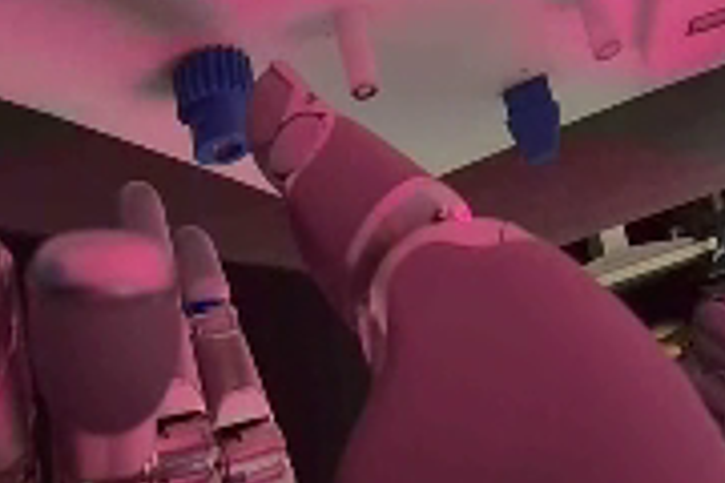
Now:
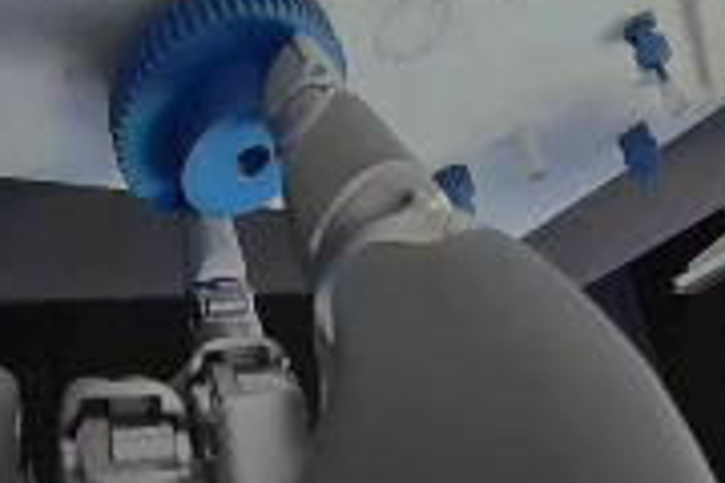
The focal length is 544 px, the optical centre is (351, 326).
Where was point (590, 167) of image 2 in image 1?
[456, 119]
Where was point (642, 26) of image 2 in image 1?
out of view
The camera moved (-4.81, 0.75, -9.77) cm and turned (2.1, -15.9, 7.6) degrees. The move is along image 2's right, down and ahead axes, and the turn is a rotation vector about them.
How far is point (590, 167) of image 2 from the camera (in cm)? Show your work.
Match in image 1: (456, 119)
Lens distortion: too large to triangulate
Depth by eye ~ 30.0 cm
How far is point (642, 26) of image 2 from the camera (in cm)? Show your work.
Match in image 1: out of view, so can't triangulate
Depth by eye ~ 17.1 cm
